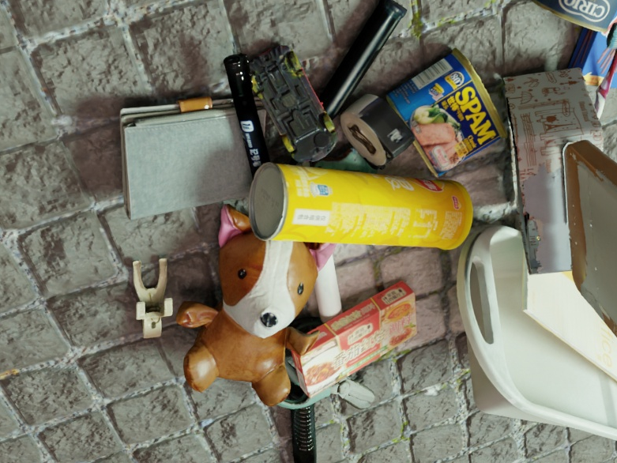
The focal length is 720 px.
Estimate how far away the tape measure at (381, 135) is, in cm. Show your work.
Edge pixels: (352, 102), (398, 155)
Physical size parallel to the image plane ≈ 6.6 cm
Apparent size = √((398 − 352)² + (155 − 102)²) = 70 px
Distance = focal length × physical size / apparent size = 720 × 6.6 / 70 = 67.9 cm
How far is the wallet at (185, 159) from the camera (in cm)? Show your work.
Edge pixels: (121, 166), (245, 149)
Physical size parallel to the image plane ≈ 11.3 cm
Apparent size = √((245 − 121)² + (166 − 149)²) = 125 px
Distance = focal length × physical size / apparent size = 720 × 11.3 / 125 = 65.1 cm
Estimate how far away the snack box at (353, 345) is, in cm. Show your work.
Edge pixels: (296, 373), (415, 302)
Physical size parallel to the image plane ≈ 15.7 cm
Apparent size = √((415 − 296)² + (373 − 302)²) = 139 px
Distance = focal length × physical size / apparent size = 720 × 15.7 / 139 = 81.3 cm
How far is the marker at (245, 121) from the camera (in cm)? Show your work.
Edge pixels: (233, 54), (260, 165)
Physical size parallel to the image plane ≈ 10.1 cm
Apparent size = √((260 − 233)² + (165 − 54)²) = 114 px
Distance = focal length × physical size / apparent size = 720 × 10.1 / 114 = 63.8 cm
